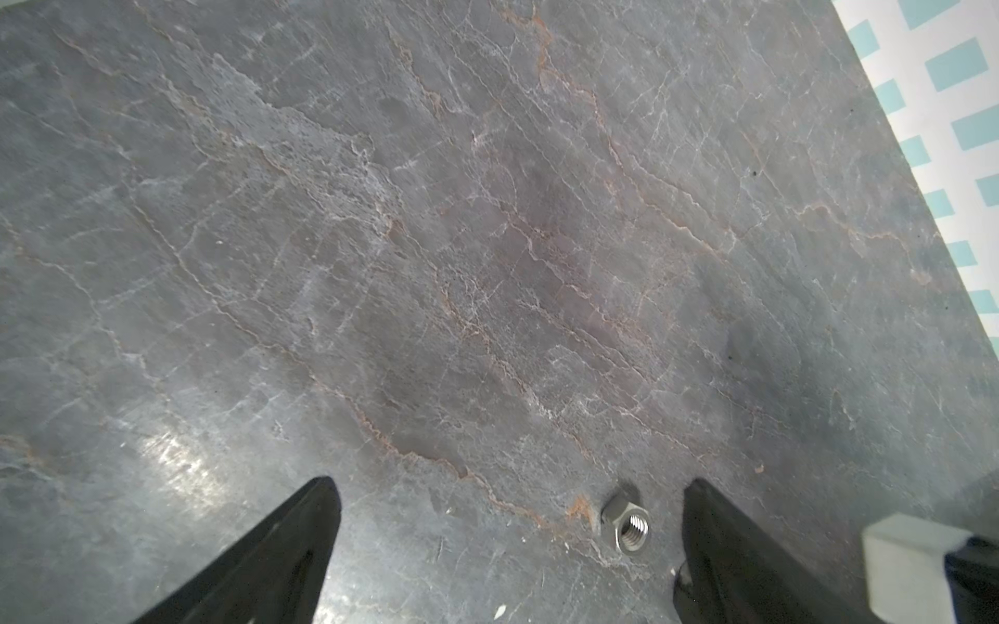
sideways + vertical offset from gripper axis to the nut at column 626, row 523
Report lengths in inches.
right by 2.6 in / down by 3.9 in
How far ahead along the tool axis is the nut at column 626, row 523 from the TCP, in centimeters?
5.8 cm
